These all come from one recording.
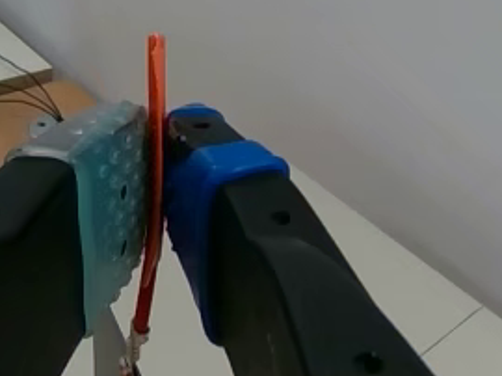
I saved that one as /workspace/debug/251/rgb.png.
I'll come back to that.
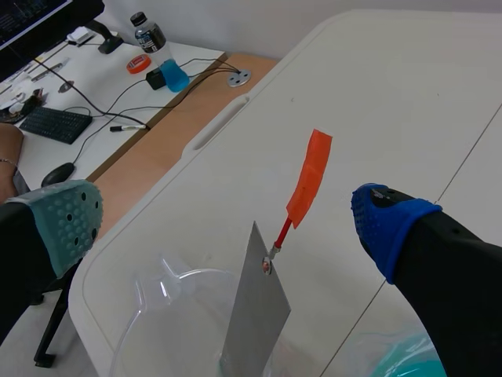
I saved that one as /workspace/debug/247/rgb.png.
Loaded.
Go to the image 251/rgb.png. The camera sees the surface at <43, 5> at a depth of 114.5 cm.
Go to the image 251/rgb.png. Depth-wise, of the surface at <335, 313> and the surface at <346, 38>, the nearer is the surface at <335, 313>.
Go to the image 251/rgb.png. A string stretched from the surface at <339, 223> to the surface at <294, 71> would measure 23.6 cm.
